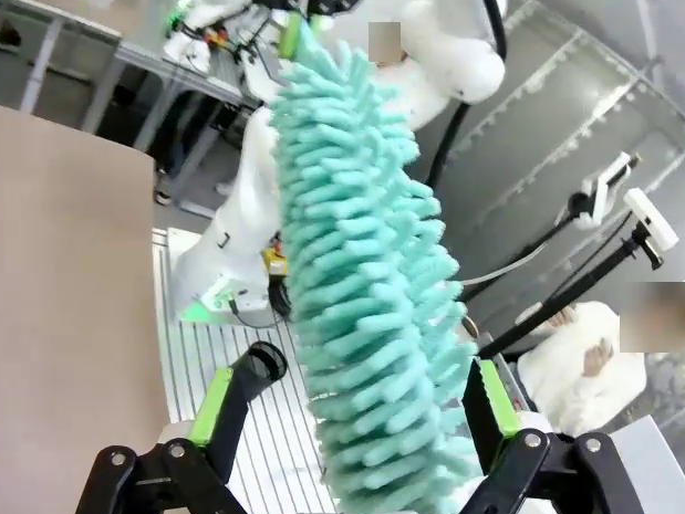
By my estimate, the point at (258, 243) is 73.1 centimeters from the camera.
Measured from the camera, the point at (22, 192) is 46.9 centimeters away.
The depth of the point at (110, 357) is 44.2 centimeters.
In this photo, of the point at (352, 255) and the point at (17, 416), the more distant one is the point at (17, 416).
